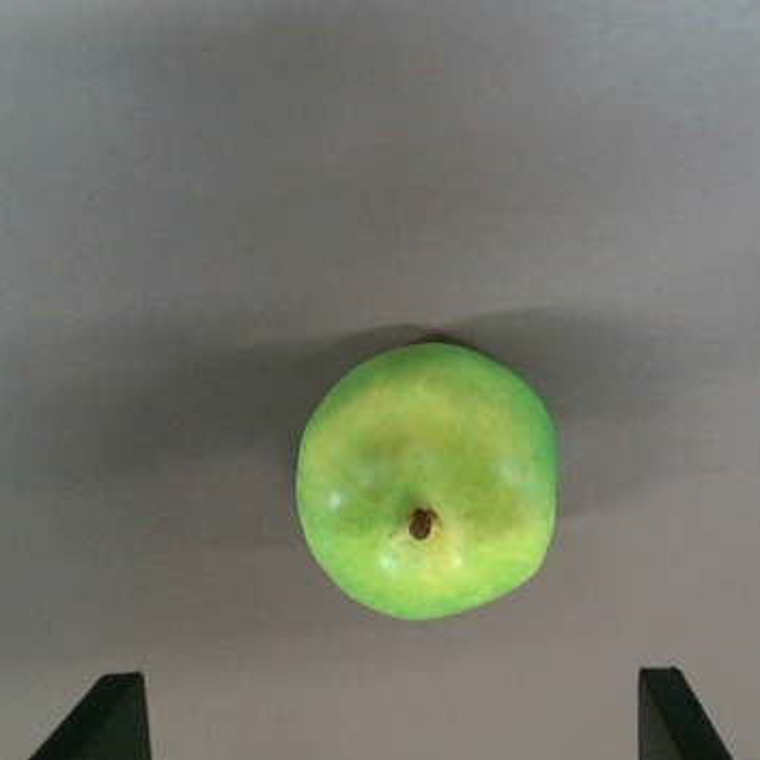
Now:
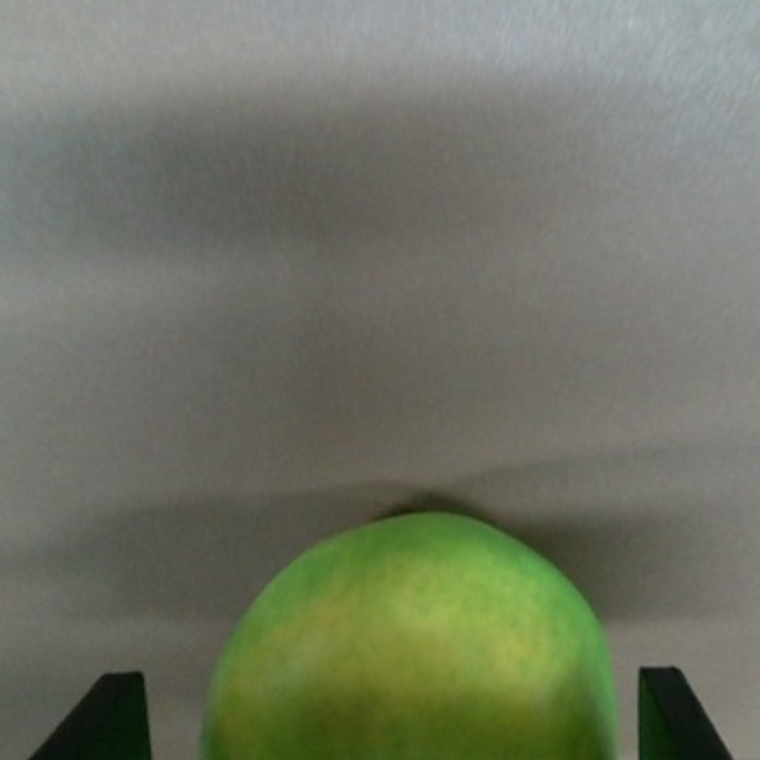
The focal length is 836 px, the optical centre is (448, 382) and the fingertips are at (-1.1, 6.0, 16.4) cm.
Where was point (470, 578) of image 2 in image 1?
[462, 375]
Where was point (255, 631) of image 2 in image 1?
[328, 409]
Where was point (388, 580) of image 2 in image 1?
[411, 376]
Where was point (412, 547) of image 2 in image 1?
[424, 358]
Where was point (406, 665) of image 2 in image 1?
[424, 422]
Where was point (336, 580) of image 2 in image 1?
[378, 378]
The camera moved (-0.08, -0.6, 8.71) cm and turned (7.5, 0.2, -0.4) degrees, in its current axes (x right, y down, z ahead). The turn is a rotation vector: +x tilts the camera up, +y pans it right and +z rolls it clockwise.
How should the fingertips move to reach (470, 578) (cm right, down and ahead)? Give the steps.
Same point in image 1: (462, 375)
Lens distortion: small
With the camera's turn undone = (462, 375) rotated by (-7.5, -0.2, 0.4) degrees = (459, 485)
Shift in y = 485 − 578 = -93 px
Pixels from centre = 485 − 382 = 103 px
Depth = (focal length × move down − pixels from centre × move ahead) ÷ shift = (836 × (-0.6) − 103 × 8.71) ÷ (-93) = (-501.6 − 897.13) ÷ (-93) = -1398.73 ÷ (-93) = 15.0 cm
Right of the camera = (x − centre x) × depth ÷ focal length = (470 − 448) × 15.0 ÷ 836 = 0.4 cm
Down from the camera = (y − centre y) × depth ÷ focal length = (578 − 382) × 15.0 ÷ 836 = 3.5 cm
Offset = (right, down, depth) − fingertips = (0.4, 3.5, 15.0) − (-1.1, 6.0, 16.4) = (1.5, -2.5, -1.4) cm
Between the fingers? no
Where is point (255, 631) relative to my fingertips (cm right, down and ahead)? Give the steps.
Same point in image 1: (328, 409)
Lens distortion: small
With the camera's turn undone = (328, 409) rotated by (-7.5, -0.2, 0.4) degrees = (323, 519)
Shift in y = 519 − 631 = -112 px
Pixels from centre = 519 − 382 = 137 px
Depth = (focal length × move down − pixels from centre × move ahead) ÷ shift = (836 × (-0.6) − 137 × 8.71) ÷ (-112) = (-501.6 − 1193.27) ÷ (-112) = -1694.87 ÷ (-112) = 15.1 cm
Right of the camera = (x − centre x) × depth ÷ focal length = (255 − 448) × 15.1 ÷ 836 = -3.5 cm
Down from the camera = (y − centre y) × depth ÷ focal length = (631 − 382) × 15.1 ÷ 836 = 4.5 cm
Offset = (right, down, depth) − fingertips = (-3.5, 4.5, 15.1) − (-1.1, 6.0, 16.4) = (-2.4, -1.5, -1.3) cm
Between the fingers? maybe
